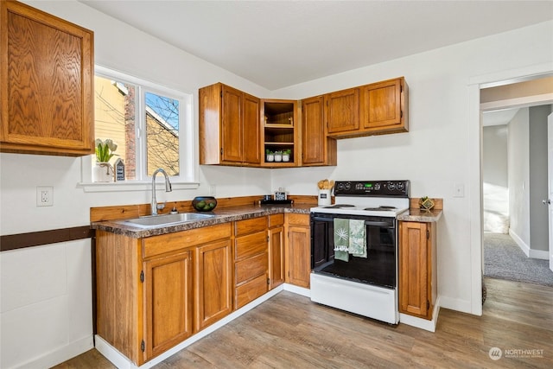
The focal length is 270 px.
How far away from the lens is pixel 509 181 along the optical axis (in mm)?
5871

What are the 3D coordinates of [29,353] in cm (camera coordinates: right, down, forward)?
(-156, 107, 169)

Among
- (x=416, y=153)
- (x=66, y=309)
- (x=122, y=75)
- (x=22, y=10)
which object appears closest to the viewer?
(x=22, y=10)

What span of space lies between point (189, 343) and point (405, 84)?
2997 millimetres

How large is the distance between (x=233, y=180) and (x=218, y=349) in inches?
70.5

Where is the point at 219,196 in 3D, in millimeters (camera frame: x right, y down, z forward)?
(-650, 137, 3039)

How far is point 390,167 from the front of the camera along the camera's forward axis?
9.53 ft

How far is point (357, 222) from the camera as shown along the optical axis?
7.79 feet

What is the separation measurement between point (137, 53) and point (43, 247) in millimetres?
1651

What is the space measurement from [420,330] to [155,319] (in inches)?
79.7

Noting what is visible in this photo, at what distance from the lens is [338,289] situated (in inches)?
99.0

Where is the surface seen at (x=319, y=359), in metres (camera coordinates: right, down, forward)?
(0.29, 1.20, 1.85)

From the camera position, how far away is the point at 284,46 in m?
2.55

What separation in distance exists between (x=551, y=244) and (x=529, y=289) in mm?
993

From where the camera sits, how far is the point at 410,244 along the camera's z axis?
220cm

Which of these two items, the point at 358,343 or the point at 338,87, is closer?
the point at 358,343

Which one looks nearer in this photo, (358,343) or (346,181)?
(358,343)

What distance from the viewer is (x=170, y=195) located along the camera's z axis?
2.52 metres

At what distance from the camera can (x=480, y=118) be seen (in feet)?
8.95

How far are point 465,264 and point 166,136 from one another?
123 inches

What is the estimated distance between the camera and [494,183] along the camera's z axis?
6.18 m

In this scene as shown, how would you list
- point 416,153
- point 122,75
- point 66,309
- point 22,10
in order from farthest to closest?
point 416,153
point 122,75
point 66,309
point 22,10

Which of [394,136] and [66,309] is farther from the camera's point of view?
[394,136]
